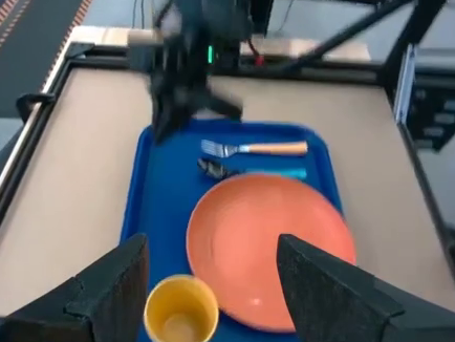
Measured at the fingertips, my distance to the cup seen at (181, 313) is 42.3 cm.
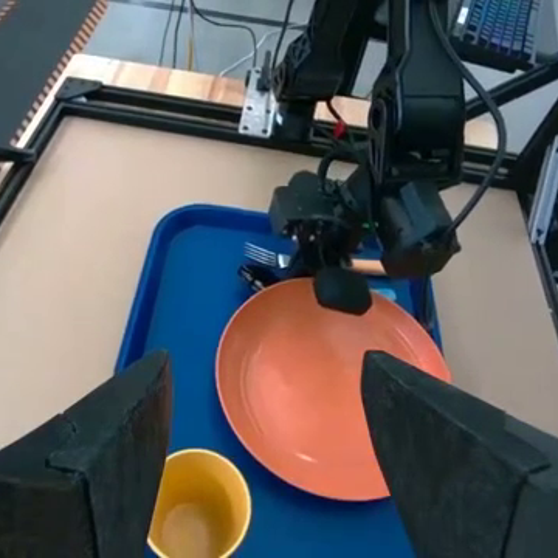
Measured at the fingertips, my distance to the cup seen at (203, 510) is 42.6 cm.
